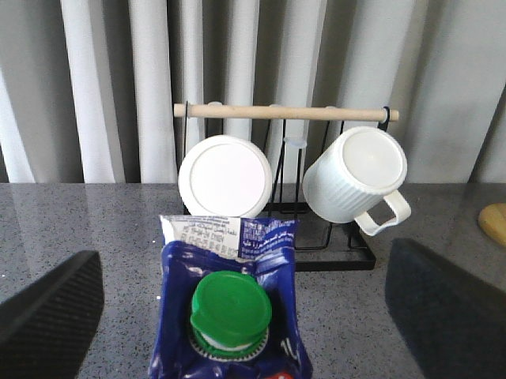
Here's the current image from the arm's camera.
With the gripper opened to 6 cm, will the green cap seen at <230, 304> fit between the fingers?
Yes
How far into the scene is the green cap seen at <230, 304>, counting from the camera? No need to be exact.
14 cm
